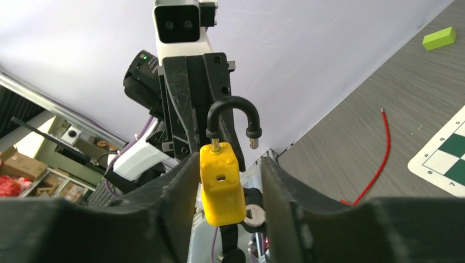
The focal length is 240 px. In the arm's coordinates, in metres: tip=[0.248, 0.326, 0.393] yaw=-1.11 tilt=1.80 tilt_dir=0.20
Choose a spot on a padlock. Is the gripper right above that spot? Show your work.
Padlock: pixel (222, 183)
Where the gripper would land: (233, 162)
Error right in the picture ≈ -0.009 m
Error up in the picture ≈ -0.012 m
Picture right, in the arm's axes = (cos(yaw), sin(yaw)) = (cos(-1.11), sin(-1.11)) = (0.445, -0.896)
Picture up, in the arm's axes = (-sin(yaw), cos(yaw)) = (0.896, 0.445)
Move = error right * picture right + error up * picture up = -0.009 * (0.445, -0.896) + (-0.012) * (0.896, 0.445) = (-0.015, 0.003) m
Goal = tip + move = (0.248, 0.326) + (-0.015, 0.003) = (0.233, 0.329) m
Length of the move = sqrt((-0.015)^2 + 0.003^2) = 0.015 m
Lined up (within 0.02 m)? 0.015 < 0.02, so yes
